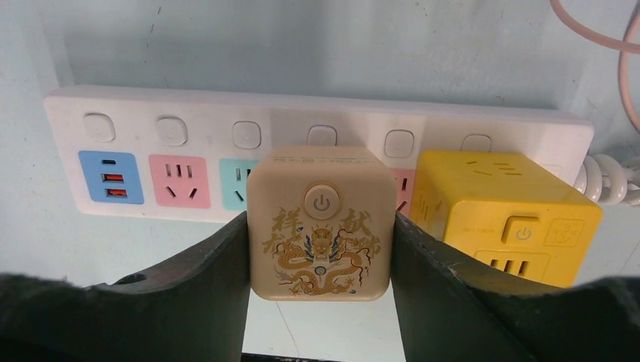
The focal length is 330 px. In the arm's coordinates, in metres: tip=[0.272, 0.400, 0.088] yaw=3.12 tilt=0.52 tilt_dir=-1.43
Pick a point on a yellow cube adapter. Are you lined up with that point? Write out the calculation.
Yellow cube adapter: at (494, 207)
Where the gripper would land: (321, 219)
Error right in the picture ≈ 0.070 m
Error up in the picture ≈ 0.016 m
Picture right, in the arm's axes = (cos(yaw), sin(yaw)) = (cos(3.12), sin(3.12)) = (-1.000, 0.022)
Picture up, in the arm's axes = (-sin(yaw), cos(yaw)) = (-0.022, -1.000)
Move = error right · picture right + error up · picture up = 0.070 · (-1.000, 0.022) + 0.016 · (-0.022, -1.000) = (-0.070, -0.014) m
New position = tip + move = (0.272, 0.400) + (-0.070, -0.014) = (0.202, 0.386) m
Length of the move = √((-0.070)² + (-0.014)²) = 0.071 m
Lined up (within 0.02 m)? 0.071 ≥ 0.02, so no
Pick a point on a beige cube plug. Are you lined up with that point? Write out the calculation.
Beige cube plug: at (321, 188)
Where the gripper would land: (321, 219)
Error right in the picture ≈ 0.002 m
Error up in the picture ≈ 0.026 m
Picture right, in the arm's axes = (cos(yaw), sin(yaw)) = (cos(3.12), sin(3.12)) = (-1.000, 0.022)
Picture up, in the arm's axes = (-sin(yaw), cos(yaw)) = (-0.022, -1.000)
Move = error right · picture right + error up · picture up = 0.002 · (-1.000, 0.022) + 0.026 · (-0.022, -1.000) = (-0.003, -0.026) m
New position = tip + move = (0.272, 0.400) + (-0.003, -0.026) = (0.269, 0.374) m
Length of the move = √((-0.003)² + (-0.026)²) = 0.026 m
Lined up (within 0.02 m)? 0.026 ≥ 0.02, so no
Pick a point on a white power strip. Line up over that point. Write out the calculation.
White power strip: at (167, 124)
Where the gripper would land: (321, 219)
Error right in the picture ≈ -0.088 m
Error up in the picture ≈ 0.034 m
Picture right, in the arm's axes = (cos(yaw), sin(yaw)) = (cos(3.12), sin(3.12)) = (-1.000, 0.022)
Picture up, in the arm's axes = (-sin(yaw), cos(yaw)) = (-0.022, -1.000)
Move = error right · picture right + error up · picture up = -0.088 · (-1.000, 0.022) + 0.034 · (-0.022, -1.000) = (0.087, -0.036) m
New position = tip + move = (0.272, 0.400) + (0.087, -0.036) = (0.359, 0.364) m
Length of the move = √(0.087² + (-0.036)²) = 0.094 m
Lined up already (within 0.02 m)? 0.094 ≥ 0.02, so no
